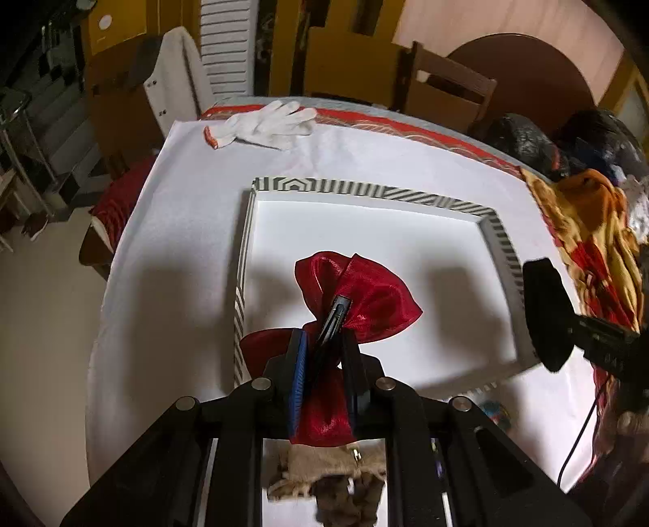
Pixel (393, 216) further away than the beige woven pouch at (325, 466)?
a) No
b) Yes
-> b
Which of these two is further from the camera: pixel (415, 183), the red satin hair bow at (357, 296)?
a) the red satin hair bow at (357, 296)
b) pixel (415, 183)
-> b
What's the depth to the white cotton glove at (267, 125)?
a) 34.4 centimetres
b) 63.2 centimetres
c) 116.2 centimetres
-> a
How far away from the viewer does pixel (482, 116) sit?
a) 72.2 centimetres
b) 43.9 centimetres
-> a
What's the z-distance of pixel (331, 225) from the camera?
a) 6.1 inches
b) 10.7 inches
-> b
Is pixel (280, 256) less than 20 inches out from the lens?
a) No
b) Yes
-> b
